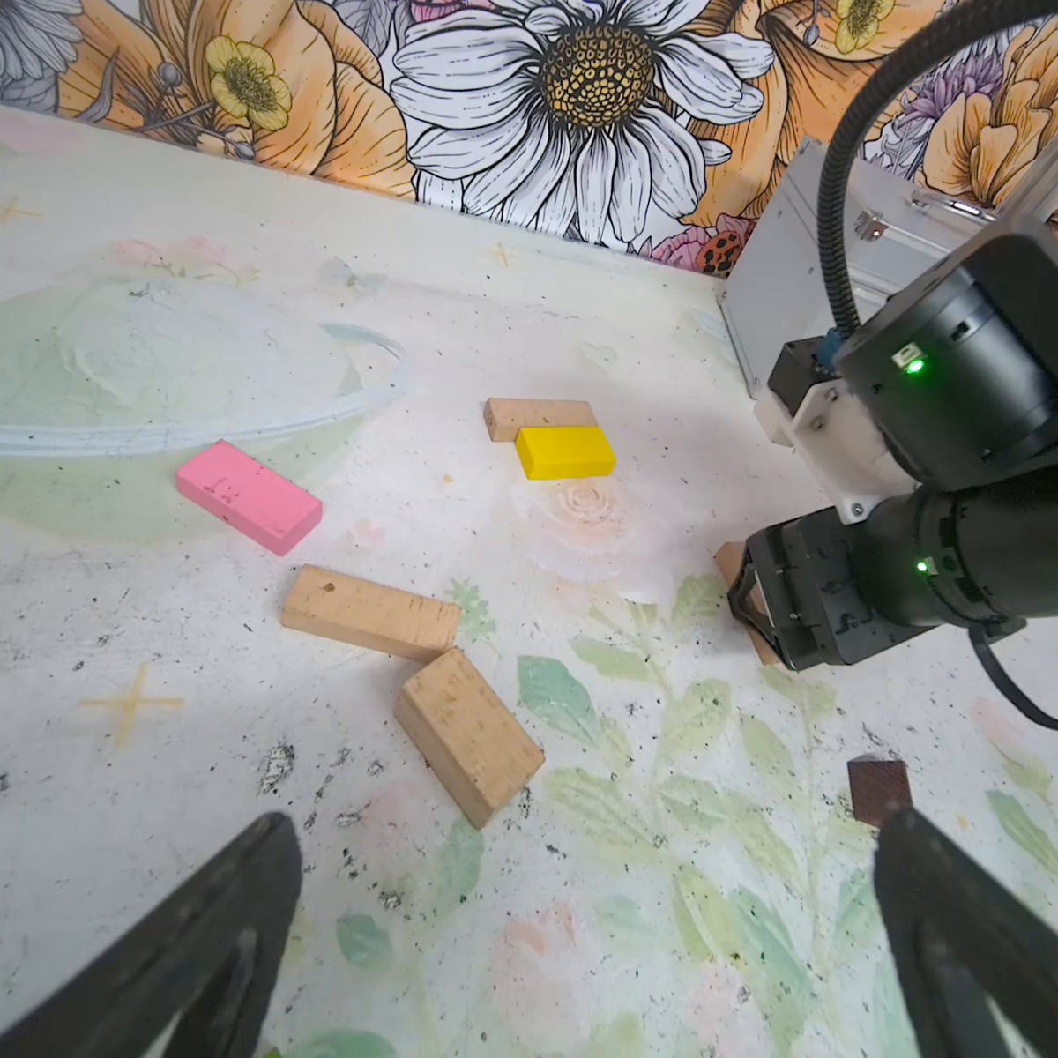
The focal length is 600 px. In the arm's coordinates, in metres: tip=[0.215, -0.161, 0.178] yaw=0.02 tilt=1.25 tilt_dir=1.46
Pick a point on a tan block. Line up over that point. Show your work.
Tan block: pixel (474, 743)
Where the gripper would land: (419, 997)
Error right in the image ≈ 0.003 m
Error up in the image ≈ 0.072 m
Image right, in the arm's axes = (cos(yaw), sin(yaw)) = (cos(0.02), sin(0.02)) = (1.000, 0.020)
Image up, in the arm's axes = (-sin(yaw), cos(yaw)) = (-0.020, 1.000)
Move = error right × image right + error up × image up = 0.003 × (1.000, 0.020) + 0.072 × (-0.020, 1.000) = (0.002, 0.072) m
New position = tip + move = (0.215, -0.161) + (0.002, 0.072) = (0.217, -0.089) m
Length of the move = √(0.002² + 0.072²) = 0.072 m
Lined up before the move (within 0.02 m)? 0.072 ≥ 0.02, so no
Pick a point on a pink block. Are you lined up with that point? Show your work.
Pink block: pixel (227, 482)
Where the gripper would land: (419, 997)
Error right in the image ≈ -0.126 m
Error up in the image ≈ 0.180 m
Image right, in the arm's axes = (cos(yaw), sin(yaw)) = (cos(0.02), sin(0.02)) = (1.000, 0.020)
Image up, in the arm's axes = (-sin(yaw), cos(yaw)) = (-0.020, 1.000)
Move = error right × image right + error up × image up = -0.126 × (1.000, 0.020) + 0.180 × (-0.020, 1.000) = (-0.130, 0.177) m
New position = tip + move = (0.215, -0.161) + (-0.130, 0.177) = (0.085, 0.016) m
Length of the move = √((-0.130)² + 0.177²) = 0.220 m
Lined up (within 0.02 m)? 0.220 ≥ 0.02, so no
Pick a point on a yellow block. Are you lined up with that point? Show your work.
Yellow block: pixel (556, 450)
Where the gripper would land: (419, 997)
Error right in the image ≈ 0.035 m
Error up in the image ≈ 0.261 m
Image right, in the arm's axes = (cos(yaw), sin(yaw)) = (cos(0.02), sin(0.02)) = (1.000, 0.020)
Image up, in the arm's axes = (-sin(yaw), cos(yaw)) = (-0.020, 1.000)
Move = error right × image right + error up × image up = 0.035 × (1.000, 0.020) + 0.261 × (-0.020, 1.000) = (0.030, 0.262) m
New position = tip + move = (0.215, -0.161) + (0.030, 0.262) = (0.245, 0.101) m
Length of the move = √(0.030² + 0.262²) = 0.264 m
Lined up (within 0.02 m)? 0.264 ≥ 0.02, so no
